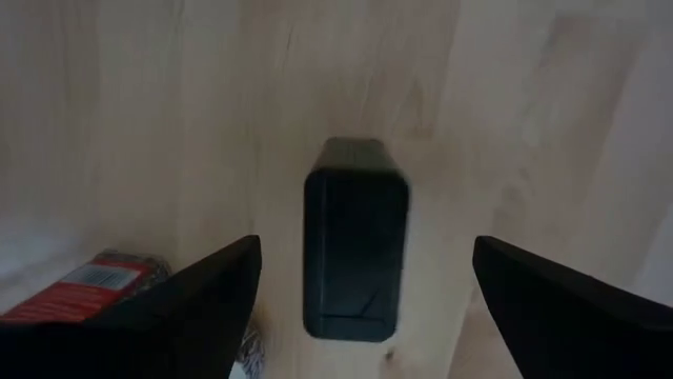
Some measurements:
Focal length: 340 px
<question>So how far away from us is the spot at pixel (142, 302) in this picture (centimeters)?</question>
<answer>6.4 cm</answer>
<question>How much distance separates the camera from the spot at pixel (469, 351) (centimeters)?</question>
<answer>20.6 cm</answer>
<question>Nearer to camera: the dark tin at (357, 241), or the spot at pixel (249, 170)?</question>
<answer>the dark tin at (357, 241)</answer>
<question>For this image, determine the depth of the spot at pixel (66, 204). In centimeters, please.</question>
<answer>18.9 cm</answer>
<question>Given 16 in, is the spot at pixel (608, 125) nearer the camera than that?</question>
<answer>yep</answer>
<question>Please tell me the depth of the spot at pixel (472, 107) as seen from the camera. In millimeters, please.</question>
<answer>170 mm</answer>
